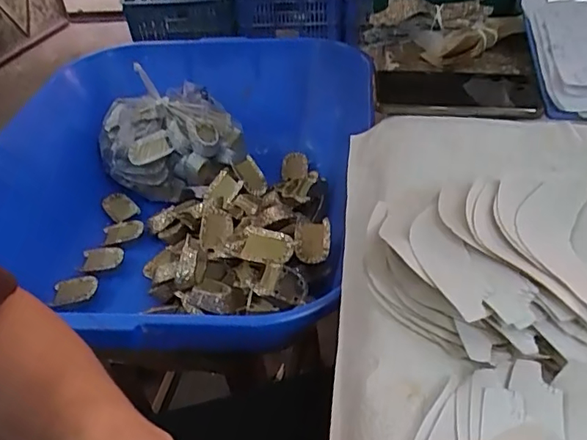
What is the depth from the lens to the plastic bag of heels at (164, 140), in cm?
81.6
